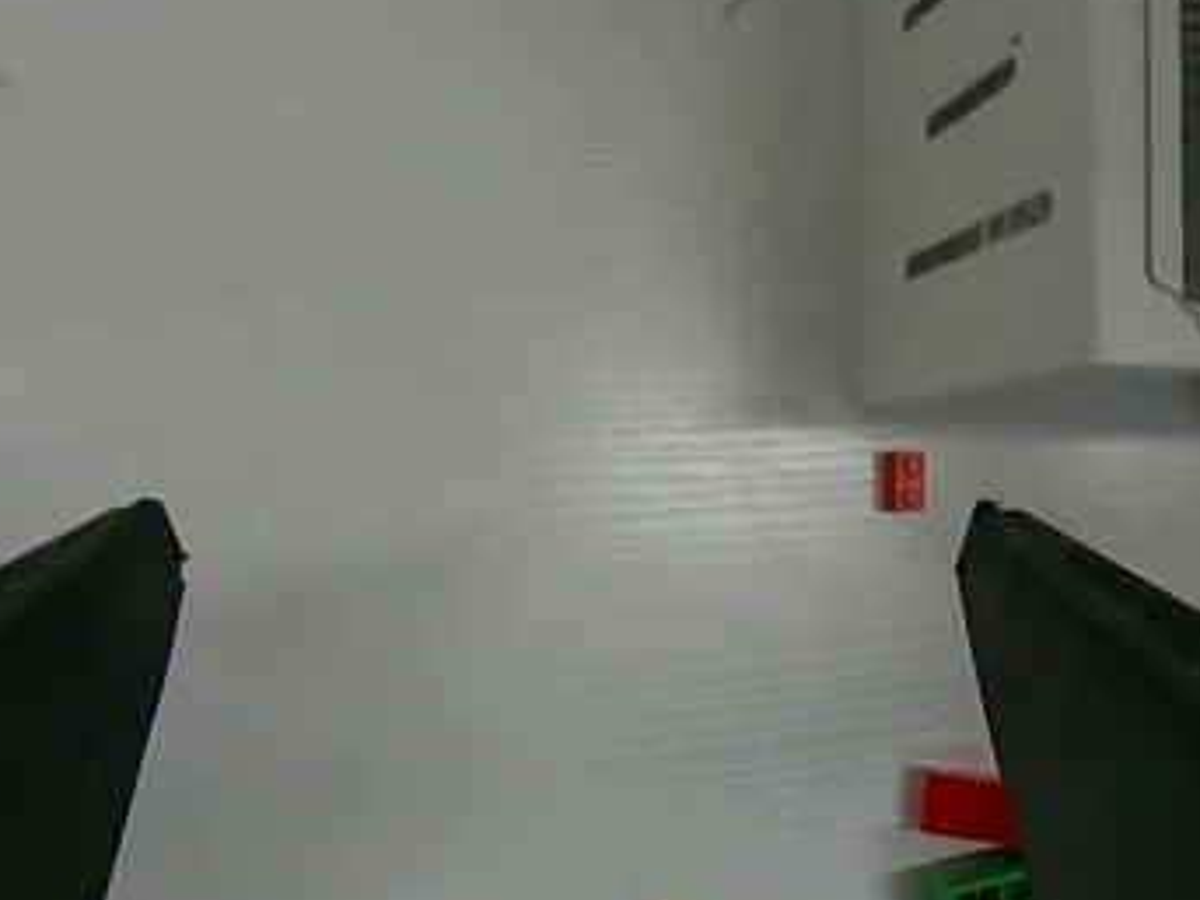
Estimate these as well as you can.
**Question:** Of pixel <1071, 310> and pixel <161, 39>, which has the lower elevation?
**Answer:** pixel <161, 39>

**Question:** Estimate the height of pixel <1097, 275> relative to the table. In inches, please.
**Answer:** 5.0 inches

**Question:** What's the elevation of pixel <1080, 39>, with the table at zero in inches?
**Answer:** 4.9 inches

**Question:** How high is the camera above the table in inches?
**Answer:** 13.8 inches

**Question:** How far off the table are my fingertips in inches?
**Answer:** 7.9 inches

